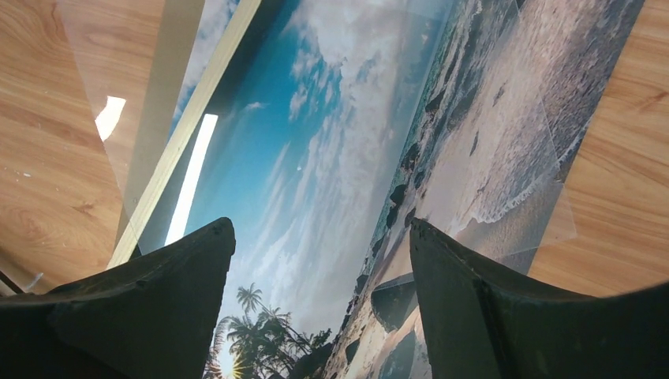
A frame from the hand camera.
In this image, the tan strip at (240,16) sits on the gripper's left.
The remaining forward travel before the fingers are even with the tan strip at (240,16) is nineteen centimetres.
